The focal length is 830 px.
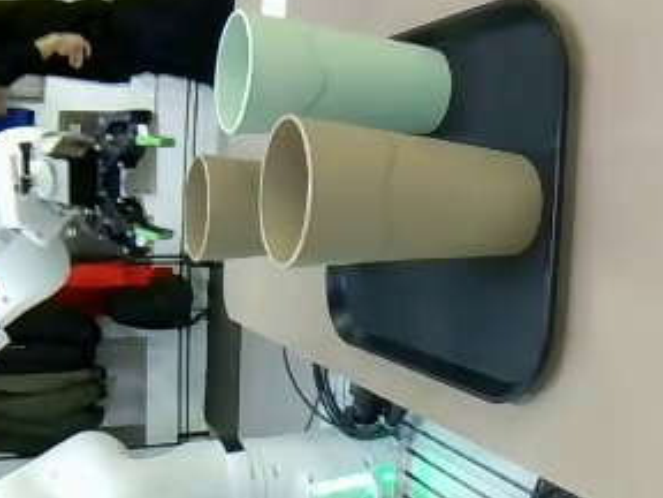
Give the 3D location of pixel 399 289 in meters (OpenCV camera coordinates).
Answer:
(0.055, 0.032, 0.674)

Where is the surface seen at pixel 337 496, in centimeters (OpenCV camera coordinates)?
(0.5, 29.7, 97.3)

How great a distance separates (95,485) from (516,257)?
22.88 inches

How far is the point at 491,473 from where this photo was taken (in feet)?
2.613

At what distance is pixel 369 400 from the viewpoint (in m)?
0.996

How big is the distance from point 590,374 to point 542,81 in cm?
18.3

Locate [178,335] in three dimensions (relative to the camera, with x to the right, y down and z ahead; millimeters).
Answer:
(-840, 461, 4499)

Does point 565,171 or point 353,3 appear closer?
point 565,171

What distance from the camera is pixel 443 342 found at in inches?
24.02

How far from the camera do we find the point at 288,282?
3.038 feet

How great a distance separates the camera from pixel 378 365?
2.310 ft

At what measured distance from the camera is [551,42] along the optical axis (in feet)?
1.611

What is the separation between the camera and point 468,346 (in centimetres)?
57.9

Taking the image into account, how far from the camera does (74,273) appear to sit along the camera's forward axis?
13.042 feet

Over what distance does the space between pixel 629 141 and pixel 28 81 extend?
163.31 inches

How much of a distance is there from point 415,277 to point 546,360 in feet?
0.589

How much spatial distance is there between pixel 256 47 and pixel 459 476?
521 mm

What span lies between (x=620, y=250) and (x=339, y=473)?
625 mm

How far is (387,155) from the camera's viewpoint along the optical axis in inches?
17.93
